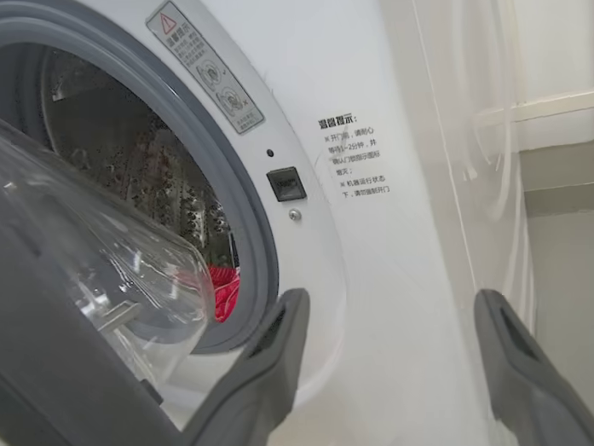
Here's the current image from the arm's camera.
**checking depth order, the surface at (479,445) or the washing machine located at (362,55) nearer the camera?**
the washing machine located at (362,55)

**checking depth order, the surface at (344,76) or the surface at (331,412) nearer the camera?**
the surface at (344,76)

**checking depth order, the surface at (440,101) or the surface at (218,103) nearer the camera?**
the surface at (440,101)

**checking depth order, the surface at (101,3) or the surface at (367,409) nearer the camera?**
the surface at (101,3)

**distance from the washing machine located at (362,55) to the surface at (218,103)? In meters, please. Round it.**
0.11 metres

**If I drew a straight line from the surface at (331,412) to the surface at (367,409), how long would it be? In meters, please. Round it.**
0.04 metres

